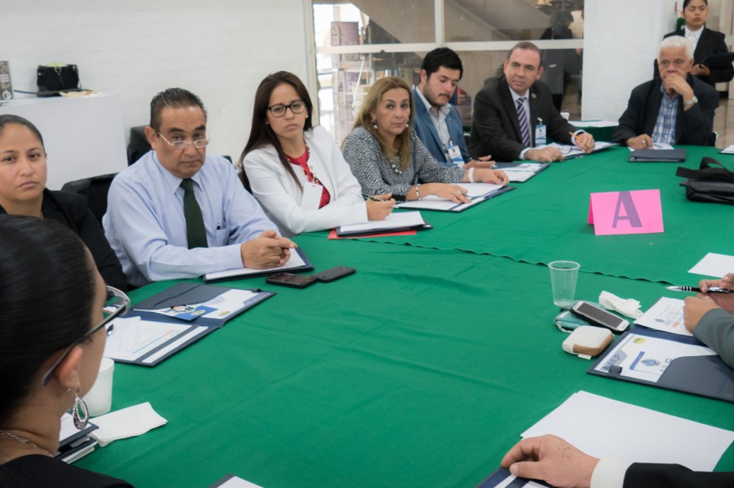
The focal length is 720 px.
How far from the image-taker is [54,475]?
84 centimetres

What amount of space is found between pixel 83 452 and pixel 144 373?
342 mm

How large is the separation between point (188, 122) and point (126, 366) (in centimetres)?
117

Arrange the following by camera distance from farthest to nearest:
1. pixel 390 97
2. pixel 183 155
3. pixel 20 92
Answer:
pixel 20 92, pixel 390 97, pixel 183 155

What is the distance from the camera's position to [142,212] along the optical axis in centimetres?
260

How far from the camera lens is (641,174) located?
371 cm

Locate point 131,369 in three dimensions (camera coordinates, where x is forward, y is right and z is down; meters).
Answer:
(1.72, -0.55, 0.29)

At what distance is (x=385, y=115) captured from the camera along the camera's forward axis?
11.5ft

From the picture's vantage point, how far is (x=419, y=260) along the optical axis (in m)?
2.45

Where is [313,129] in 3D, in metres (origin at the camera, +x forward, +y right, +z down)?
(3.38, -0.25, -0.53)

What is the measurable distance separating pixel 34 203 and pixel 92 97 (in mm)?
3234

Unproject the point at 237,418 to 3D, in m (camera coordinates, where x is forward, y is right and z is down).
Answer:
(1.47, -0.26, 0.35)

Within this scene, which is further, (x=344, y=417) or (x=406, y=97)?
(x=406, y=97)

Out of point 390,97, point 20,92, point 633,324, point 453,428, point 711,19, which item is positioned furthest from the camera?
point 711,19

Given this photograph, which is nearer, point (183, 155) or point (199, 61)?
point (183, 155)

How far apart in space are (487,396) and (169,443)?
2.09 feet

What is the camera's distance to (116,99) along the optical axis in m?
5.75

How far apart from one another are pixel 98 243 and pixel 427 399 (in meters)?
1.61

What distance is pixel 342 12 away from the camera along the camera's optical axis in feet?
26.0

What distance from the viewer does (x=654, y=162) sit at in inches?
159

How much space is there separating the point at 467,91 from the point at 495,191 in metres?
4.23

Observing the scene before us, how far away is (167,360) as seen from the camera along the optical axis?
175cm

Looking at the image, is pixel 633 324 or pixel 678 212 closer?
pixel 633 324
